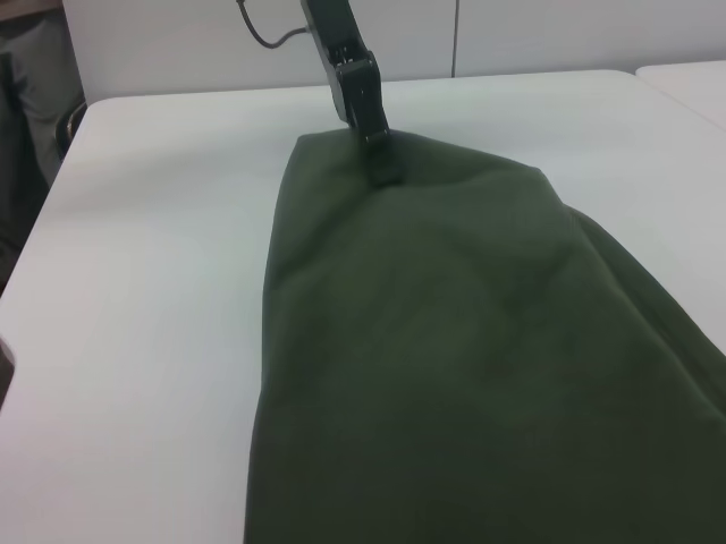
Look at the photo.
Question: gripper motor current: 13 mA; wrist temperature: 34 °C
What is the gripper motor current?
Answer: 13 mA

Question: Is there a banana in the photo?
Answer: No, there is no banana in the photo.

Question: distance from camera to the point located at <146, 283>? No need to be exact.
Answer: 17 in

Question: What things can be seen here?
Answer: Dark green cloth, white surface, dark ridged gripper-like part, thin dark cable, dark items at the left edge

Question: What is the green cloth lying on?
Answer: The green cloth is lying on a flat white surface.

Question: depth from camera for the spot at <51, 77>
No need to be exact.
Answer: 48 in

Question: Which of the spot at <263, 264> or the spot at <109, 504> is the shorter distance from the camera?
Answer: the spot at <109, 504>

